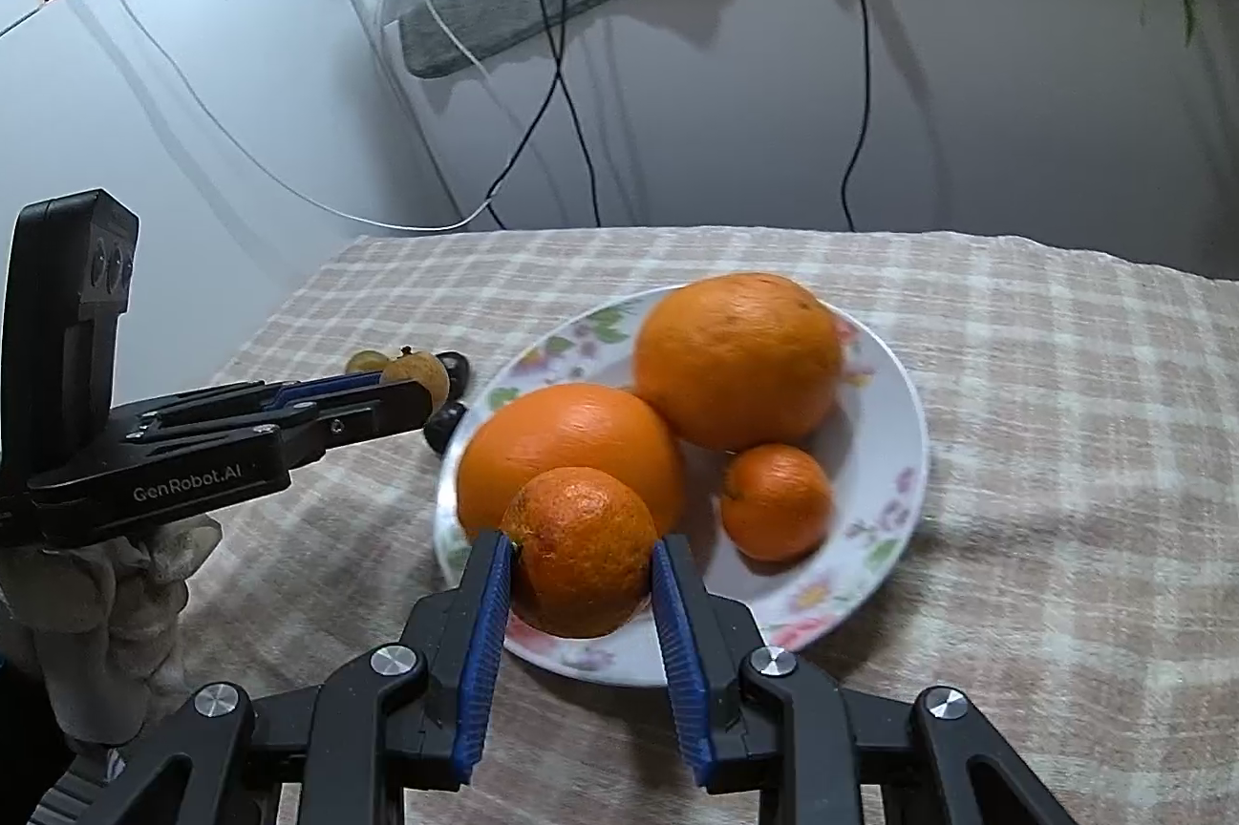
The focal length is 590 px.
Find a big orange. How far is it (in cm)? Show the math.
Pixel: (567, 424)
Endpoints: (460, 460), (681, 457)
Span in pixels = √((681 − 460)² + (460 − 457)²) = 221 px
True span ≈ 6.8 cm
Distance = focal length × true span ÷ span in pixels = 590 × 6.8 ÷ 221 = 18.2 cm
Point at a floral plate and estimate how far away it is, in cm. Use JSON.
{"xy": [869, 446], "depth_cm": 18.4}
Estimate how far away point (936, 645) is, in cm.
14.5
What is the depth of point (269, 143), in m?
0.480
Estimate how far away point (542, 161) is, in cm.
58.3
